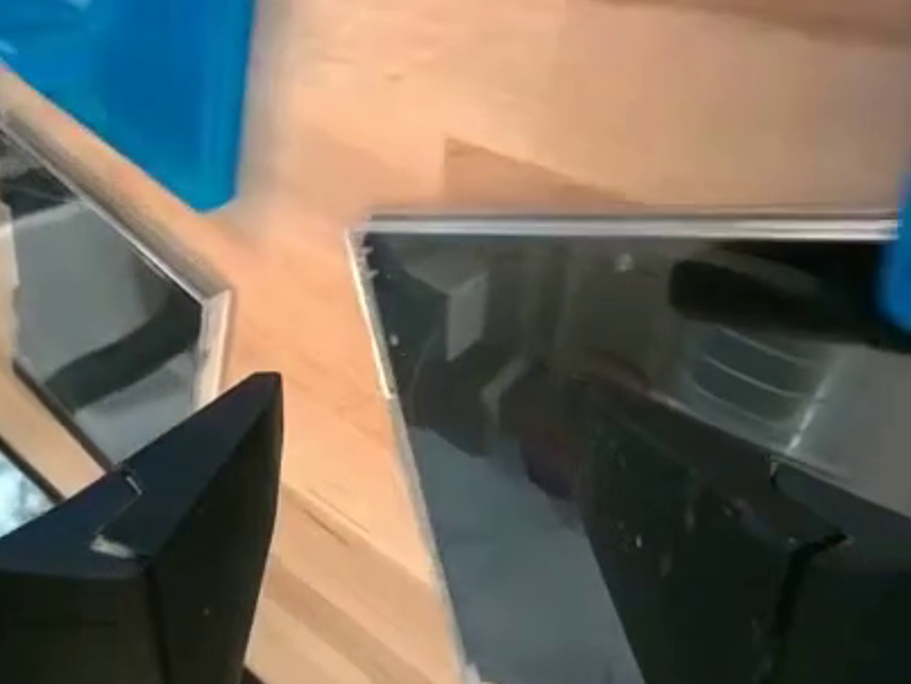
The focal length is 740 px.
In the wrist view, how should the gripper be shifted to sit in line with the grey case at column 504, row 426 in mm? 20 millimeters right and 31 millimeters down to line up with the grey case at column 504, row 426.
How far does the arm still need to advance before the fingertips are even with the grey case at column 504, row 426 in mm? 49 millimeters more.
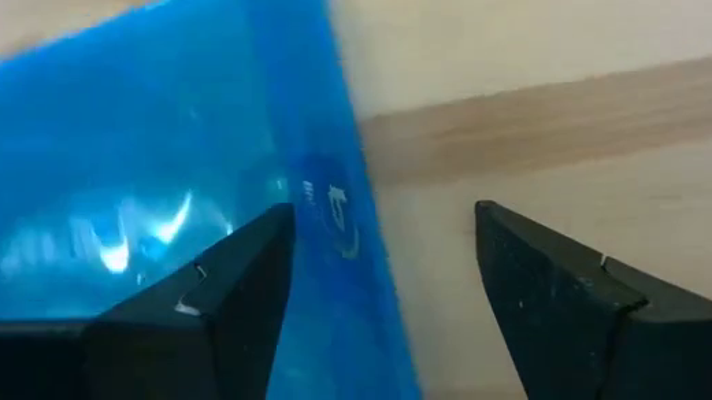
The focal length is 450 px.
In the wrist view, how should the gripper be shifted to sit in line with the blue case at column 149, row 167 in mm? 73 millimeters left and 3 millimeters up to line up with the blue case at column 149, row 167.
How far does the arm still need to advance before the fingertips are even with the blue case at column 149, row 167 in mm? 32 millimeters more.
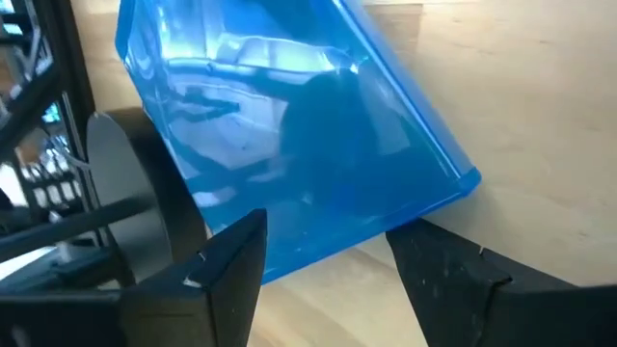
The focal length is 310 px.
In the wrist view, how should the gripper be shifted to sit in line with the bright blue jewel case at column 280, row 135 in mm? 21 millimeters left and 28 millimeters up to line up with the bright blue jewel case.
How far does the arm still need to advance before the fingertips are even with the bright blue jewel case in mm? 17 millimeters more.
